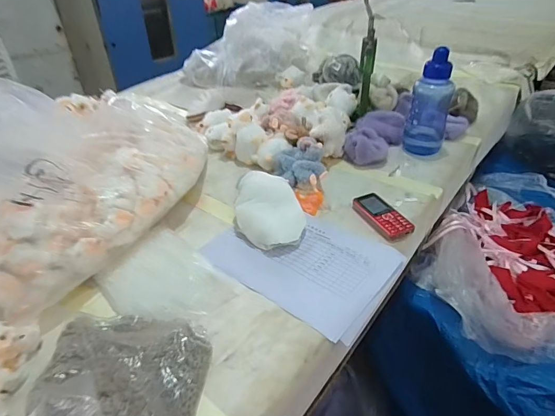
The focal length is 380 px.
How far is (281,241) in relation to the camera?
661 mm

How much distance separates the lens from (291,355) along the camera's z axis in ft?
1.660

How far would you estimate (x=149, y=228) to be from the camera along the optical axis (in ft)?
2.266

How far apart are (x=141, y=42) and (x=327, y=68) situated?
59.39 inches

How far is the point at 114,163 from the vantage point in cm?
66.7

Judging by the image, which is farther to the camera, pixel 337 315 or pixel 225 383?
pixel 337 315

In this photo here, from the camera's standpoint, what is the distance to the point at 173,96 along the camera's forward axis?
130.4cm

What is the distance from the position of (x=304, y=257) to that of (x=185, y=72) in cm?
93.5

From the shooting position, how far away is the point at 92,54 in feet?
7.508

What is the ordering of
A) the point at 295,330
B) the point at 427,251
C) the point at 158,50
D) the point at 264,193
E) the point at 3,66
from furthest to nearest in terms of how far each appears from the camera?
1. the point at 158,50
2. the point at 3,66
3. the point at 427,251
4. the point at 264,193
5. the point at 295,330

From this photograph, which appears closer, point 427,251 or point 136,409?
point 136,409

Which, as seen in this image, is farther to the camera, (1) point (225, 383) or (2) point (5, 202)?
(2) point (5, 202)

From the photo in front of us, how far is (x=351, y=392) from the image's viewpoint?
0.902m

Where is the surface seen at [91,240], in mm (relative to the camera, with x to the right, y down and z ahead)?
(-288, 50, 577)

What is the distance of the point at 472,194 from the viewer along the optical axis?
101.4 cm

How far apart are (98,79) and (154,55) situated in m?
0.383

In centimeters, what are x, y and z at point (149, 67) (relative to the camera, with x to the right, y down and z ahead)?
(-78.8, -86.2, 230.8)

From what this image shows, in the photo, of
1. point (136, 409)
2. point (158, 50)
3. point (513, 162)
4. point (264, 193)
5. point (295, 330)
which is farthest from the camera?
point (158, 50)

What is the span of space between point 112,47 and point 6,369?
207.2cm

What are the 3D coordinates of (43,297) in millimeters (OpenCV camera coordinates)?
(-350, 133, 555)

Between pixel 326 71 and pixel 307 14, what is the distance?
313 millimetres

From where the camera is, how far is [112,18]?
6.686ft

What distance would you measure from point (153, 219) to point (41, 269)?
0.192 metres
